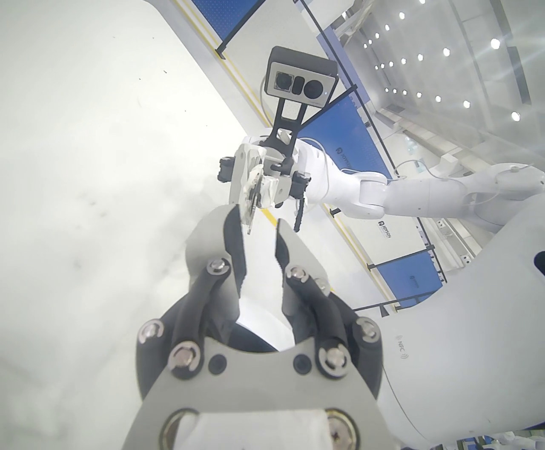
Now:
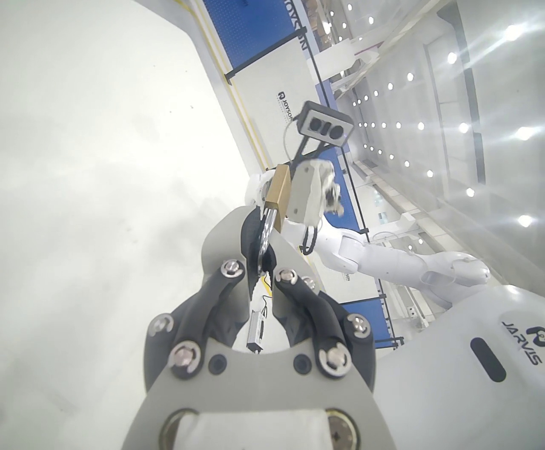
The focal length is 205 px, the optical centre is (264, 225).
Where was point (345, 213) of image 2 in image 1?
[374, 166]
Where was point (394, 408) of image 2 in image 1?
[444, 353]
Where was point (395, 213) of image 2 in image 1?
[433, 158]
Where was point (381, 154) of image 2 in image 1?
[406, 95]
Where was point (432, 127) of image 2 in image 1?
[459, 50]
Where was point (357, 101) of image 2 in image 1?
[367, 42]
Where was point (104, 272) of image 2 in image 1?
[81, 239]
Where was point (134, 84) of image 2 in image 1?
[92, 57]
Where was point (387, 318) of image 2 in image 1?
[439, 271]
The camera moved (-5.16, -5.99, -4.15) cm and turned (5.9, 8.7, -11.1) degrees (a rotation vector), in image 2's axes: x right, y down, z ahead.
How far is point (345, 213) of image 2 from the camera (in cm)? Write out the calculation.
Same point in image 1: (374, 166)
Lens distortion: small
With the camera's turn undone = (374, 166) rotated by (-5.9, -8.7, 11.1) degrees = (342, 209)
Disparity in y = 209 - 213 = -4 px, too small to triangulate
Depth by eye ≈ 325.2 cm
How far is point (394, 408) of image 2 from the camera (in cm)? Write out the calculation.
Same point in image 1: (444, 353)
Lens distortion: too large to triangulate
Depth by eye ≈ 33.9 cm
